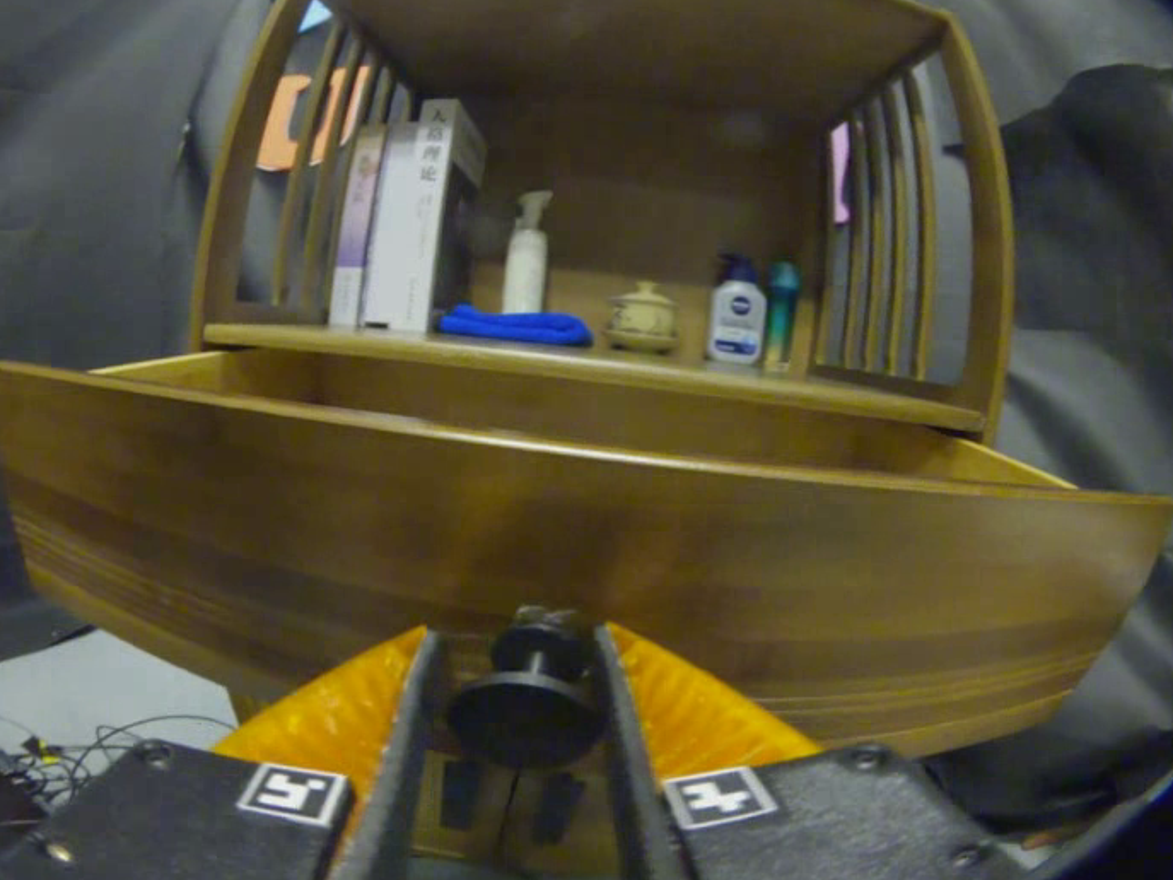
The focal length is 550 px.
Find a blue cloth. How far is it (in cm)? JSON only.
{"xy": [542, 328], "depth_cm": 50.3}
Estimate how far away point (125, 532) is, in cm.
17.3
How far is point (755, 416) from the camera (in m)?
0.394
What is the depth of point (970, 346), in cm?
28.3
